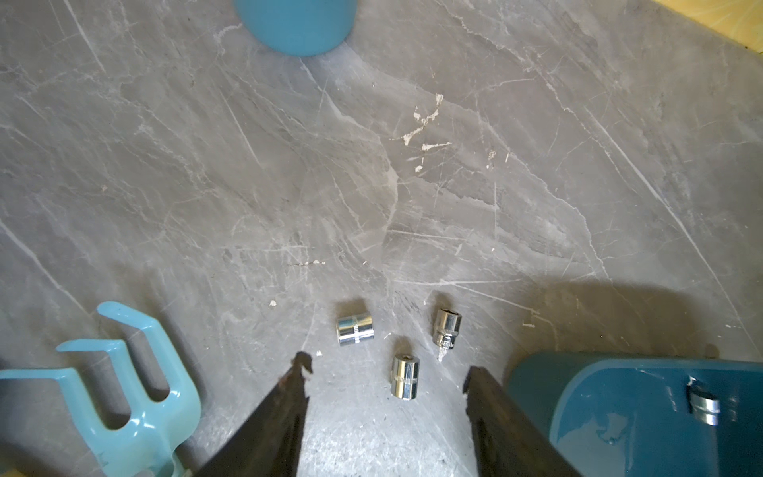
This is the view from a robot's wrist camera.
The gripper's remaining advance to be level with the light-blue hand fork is 29 mm.
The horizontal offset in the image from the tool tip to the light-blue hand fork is 157 mm to the left.
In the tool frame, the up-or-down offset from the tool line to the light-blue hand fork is 101 mm down.
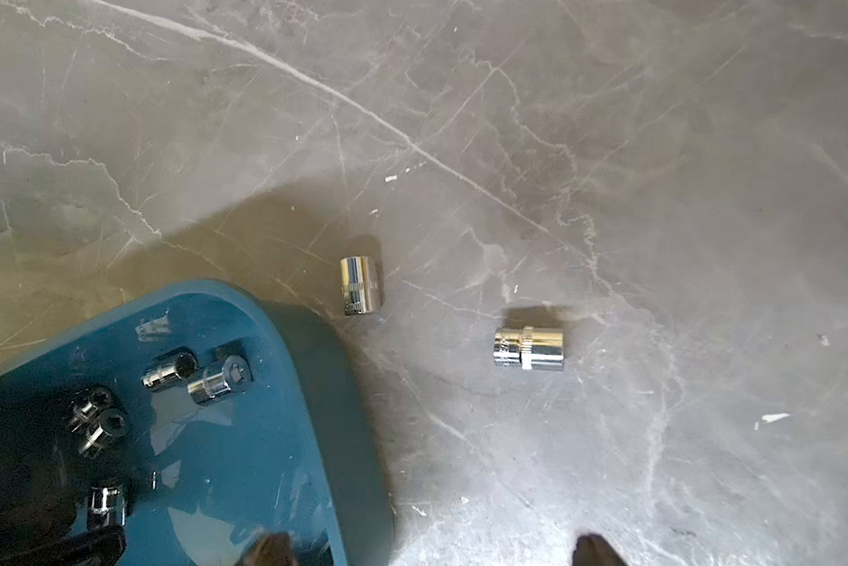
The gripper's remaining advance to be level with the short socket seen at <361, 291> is 133 mm.
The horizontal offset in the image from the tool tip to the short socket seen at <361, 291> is 27 mm to the left.
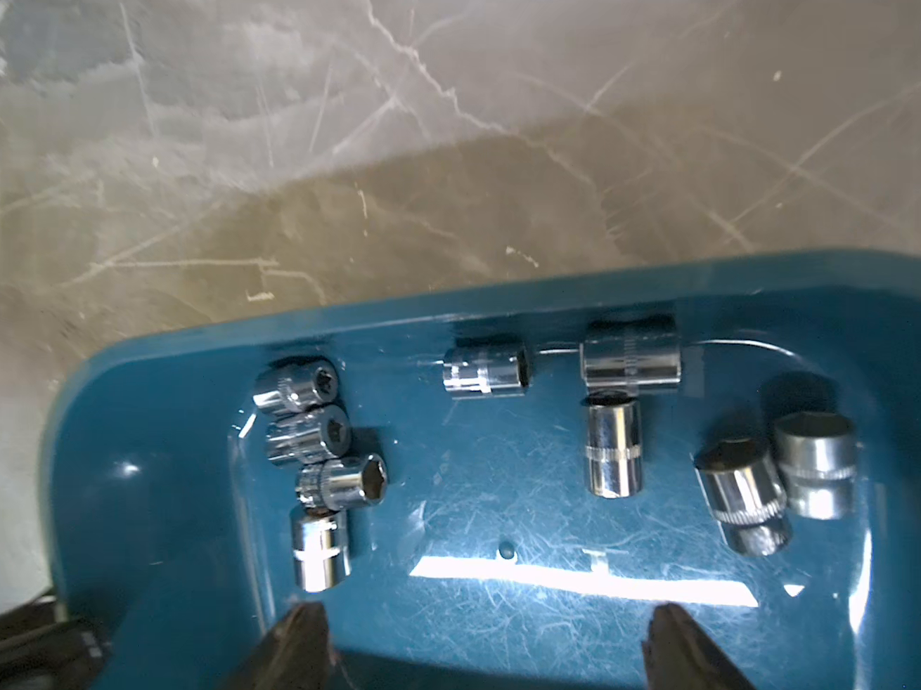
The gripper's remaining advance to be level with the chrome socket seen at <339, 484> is 66 mm.
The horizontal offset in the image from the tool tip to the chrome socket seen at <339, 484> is 47 mm to the left.
